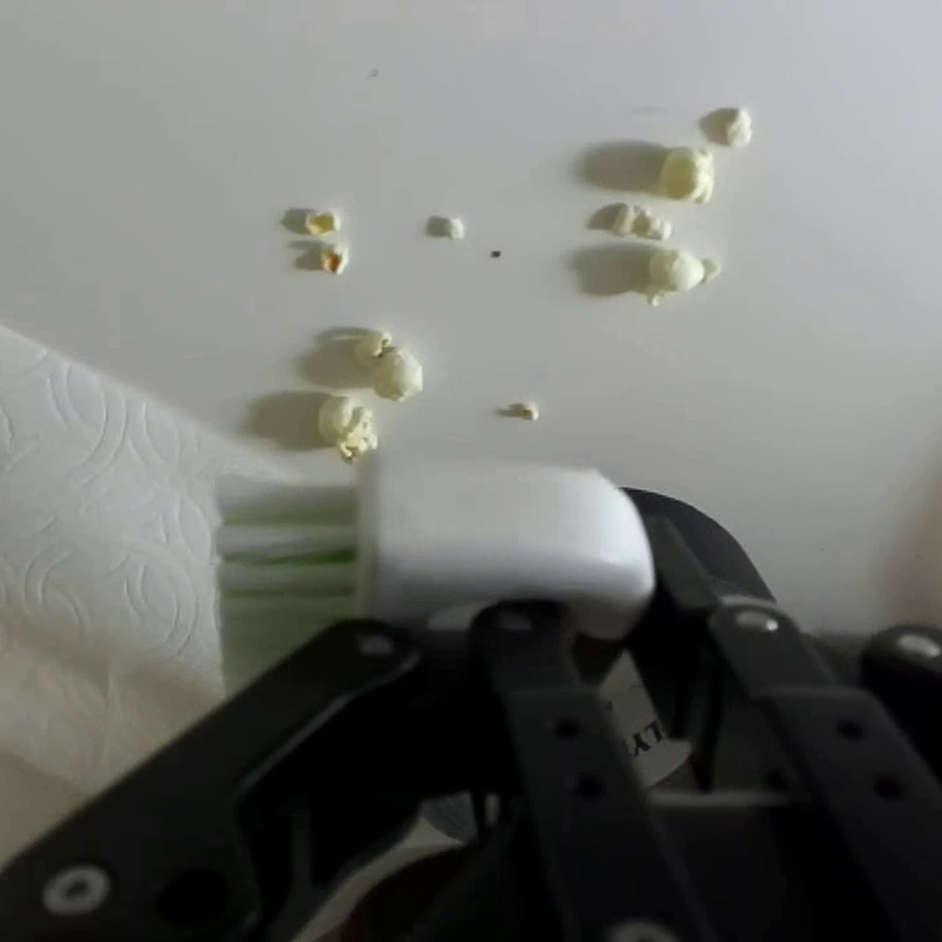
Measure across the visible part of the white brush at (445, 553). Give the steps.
Real size: about 6.6 cm
Edge pixels: (219, 582), (642, 528)
Apparent size = sqrt((642 - 219)^2 + (582 - 528)^2) = 426 px
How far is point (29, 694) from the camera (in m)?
0.376
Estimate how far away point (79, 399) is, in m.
0.314
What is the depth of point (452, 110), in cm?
27.5
